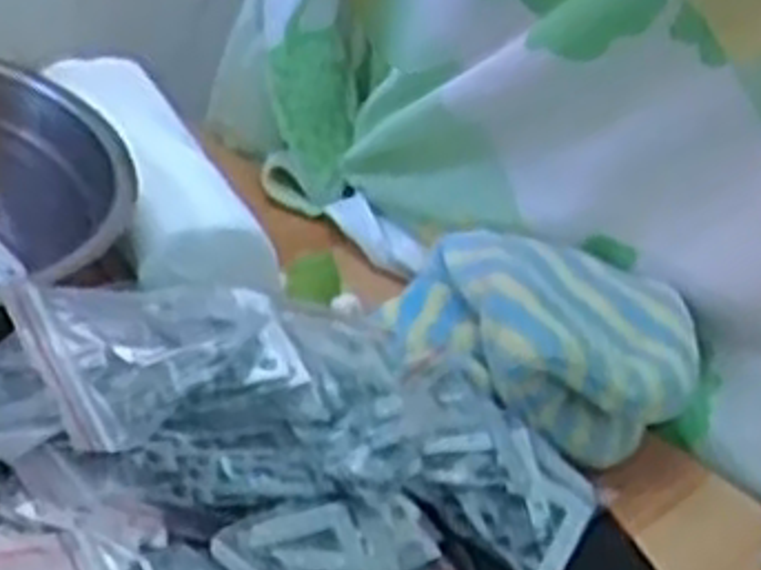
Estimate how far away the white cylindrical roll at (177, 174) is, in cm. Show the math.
Edges: (42, 71), (280, 292)
Physical size ≈ 14.4 cm
Size in the image = sqrt((280 - 42)^2 + (292 - 71)^2) = 325 px
Focal length ≈ 1440 px
Distance from the camera = focal length * physical size / size in the image = 1440 * 14.4 / 325 = 63.8 cm
